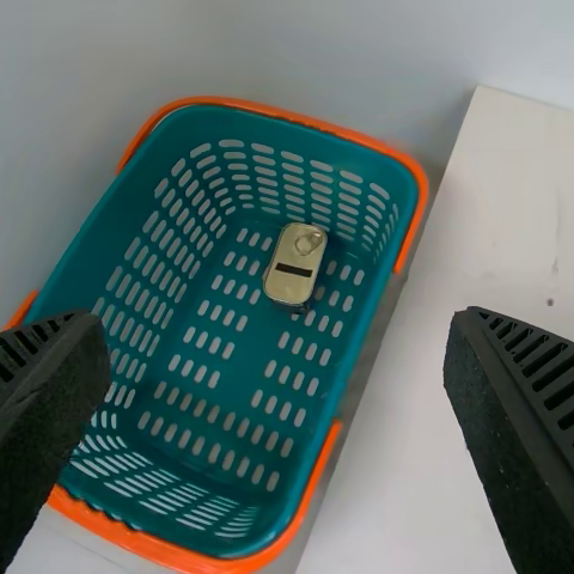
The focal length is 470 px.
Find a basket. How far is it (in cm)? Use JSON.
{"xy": [196, 465], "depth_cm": 51.0}
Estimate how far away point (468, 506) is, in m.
0.360
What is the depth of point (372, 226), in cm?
52.5
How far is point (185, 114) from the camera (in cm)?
45.1
